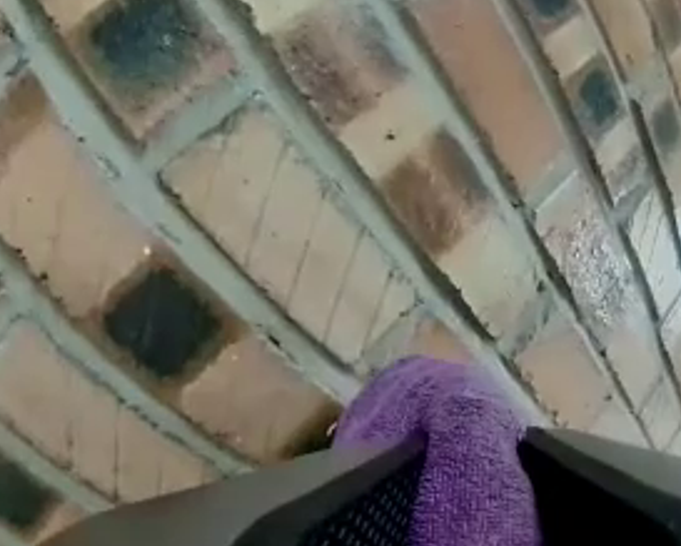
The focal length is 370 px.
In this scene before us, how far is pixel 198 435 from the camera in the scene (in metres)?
0.166

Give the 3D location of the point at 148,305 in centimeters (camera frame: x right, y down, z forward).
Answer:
(-7.5, 1.3, 15.0)

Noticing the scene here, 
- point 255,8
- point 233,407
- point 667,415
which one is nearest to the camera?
point 255,8

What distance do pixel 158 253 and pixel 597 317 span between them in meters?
0.254

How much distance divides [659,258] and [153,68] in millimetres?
337

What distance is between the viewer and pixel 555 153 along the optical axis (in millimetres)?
176

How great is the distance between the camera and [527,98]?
0.165m

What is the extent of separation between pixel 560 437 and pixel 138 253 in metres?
0.154

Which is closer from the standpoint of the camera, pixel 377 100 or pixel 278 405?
pixel 377 100

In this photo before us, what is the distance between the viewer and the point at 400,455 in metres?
0.092

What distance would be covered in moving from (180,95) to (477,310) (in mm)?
165

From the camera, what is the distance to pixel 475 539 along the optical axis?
0.080m

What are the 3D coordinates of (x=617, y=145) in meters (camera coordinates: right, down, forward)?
(0.173, -0.082, 0.186)

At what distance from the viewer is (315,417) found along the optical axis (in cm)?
17.8

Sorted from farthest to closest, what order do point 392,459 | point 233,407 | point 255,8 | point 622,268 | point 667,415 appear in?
point 667,415 > point 622,268 > point 233,407 > point 255,8 > point 392,459

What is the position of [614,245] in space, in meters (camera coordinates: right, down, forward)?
(0.180, -0.015, 0.205)

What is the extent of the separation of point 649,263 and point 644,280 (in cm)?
1.5

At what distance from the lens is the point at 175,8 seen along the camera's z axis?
0.410 feet

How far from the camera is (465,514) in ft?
0.277

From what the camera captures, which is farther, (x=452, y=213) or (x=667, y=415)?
(x=667, y=415)

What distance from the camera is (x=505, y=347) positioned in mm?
198

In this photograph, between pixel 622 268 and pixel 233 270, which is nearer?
pixel 233 270

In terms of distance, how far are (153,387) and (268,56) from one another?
13.9 centimetres
